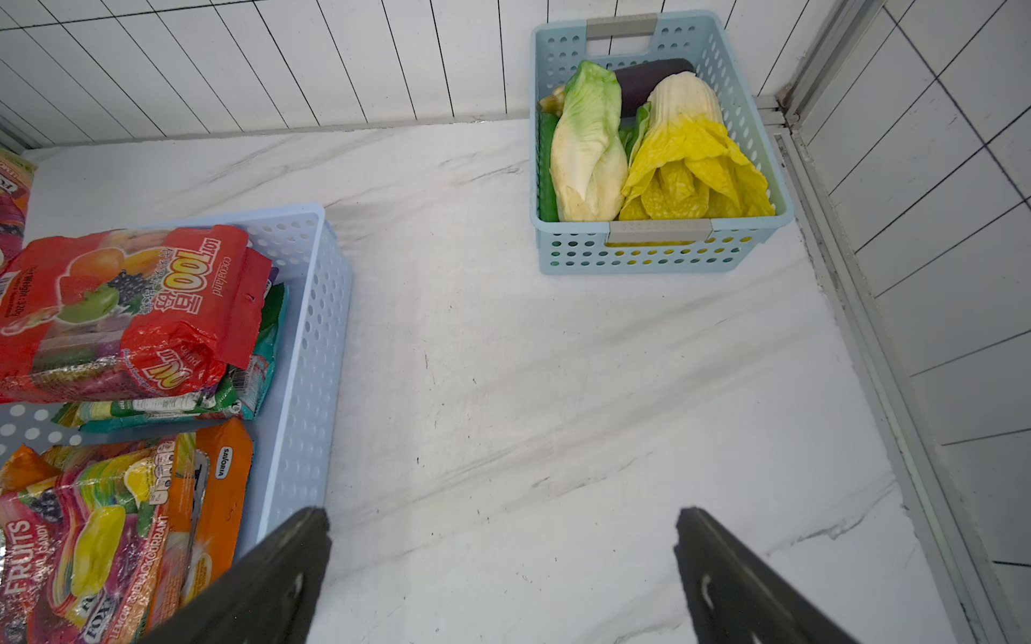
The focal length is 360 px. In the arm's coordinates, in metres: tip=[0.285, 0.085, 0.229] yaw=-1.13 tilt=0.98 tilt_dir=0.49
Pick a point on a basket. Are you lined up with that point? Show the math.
Basket: pixel (685, 244)
Going straight down, the gripper lands at: (524, 536)
Error right in the image ≈ 0.148 m
Error up in the image ≈ 0.210 m
Image right, in the arm's axes = (cos(yaw), sin(yaw)) = (cos(-1.13), sin(-1.13)) = (0.427, -0.904)
Image up, in the arm's axes = (-sin(yaw), cos(yaw)) = (0.904, 0.427)
Move = error right * image right + error up * image up = 0.148 * (0.427, -0.904) + 0.210 * (0.904, 0.427) = (0.253, -0.044) m
Goal = tip + move = (0.285, 0.085) + (0.253, -0.044) = (0.538, 0.041) m
Distance to move = sqrt(0.253^2 + (-0.044)^2) = 0.257 m
Lined up (within 0.02 m)? 0.257 >= 0.02, so no
